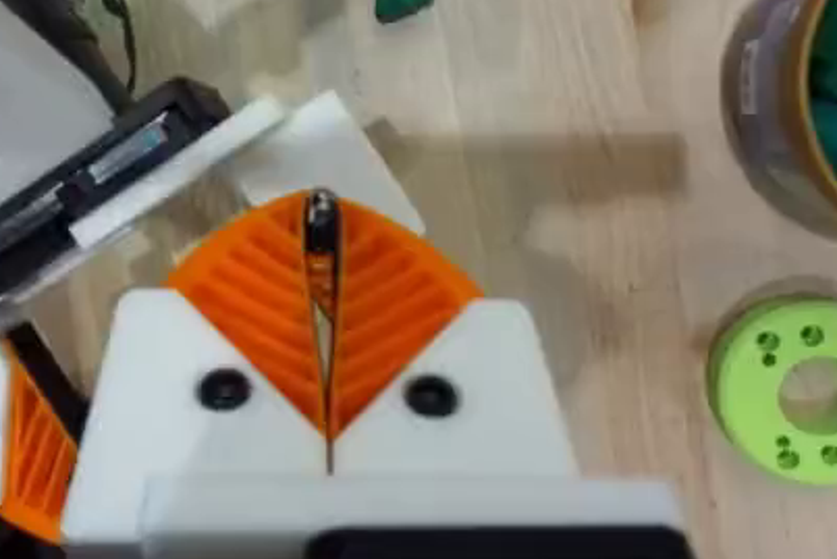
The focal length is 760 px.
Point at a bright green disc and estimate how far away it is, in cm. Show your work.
Location: (825, 447)
Edges: (816, 300), (816, 483)
Size in pixels = 483 - 300 = 183 px
Actual size ≈ 8.7 cm
Distance = focal length * actual size / size in pixels = 760 * 8.7 / 183 = 36.1 cm
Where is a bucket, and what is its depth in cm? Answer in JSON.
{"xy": [765, 61], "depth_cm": 30.5}
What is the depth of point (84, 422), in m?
0.258
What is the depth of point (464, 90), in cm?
38.7
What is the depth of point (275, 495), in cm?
11.0
